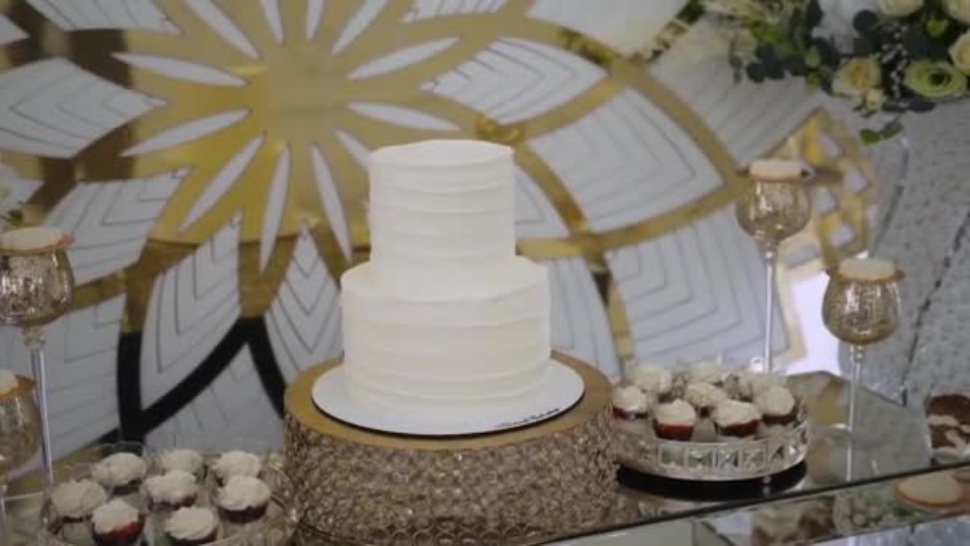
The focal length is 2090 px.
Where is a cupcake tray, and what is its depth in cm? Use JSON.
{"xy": [712, 452], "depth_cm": 233.5}
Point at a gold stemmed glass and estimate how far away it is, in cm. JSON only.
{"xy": [774, 221], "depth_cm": 263.5}
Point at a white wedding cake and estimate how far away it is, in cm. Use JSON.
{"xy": [444, 288], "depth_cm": 216.6}
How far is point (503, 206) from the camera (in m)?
2.185
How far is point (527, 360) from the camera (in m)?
2.204
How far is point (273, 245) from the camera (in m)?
2.625
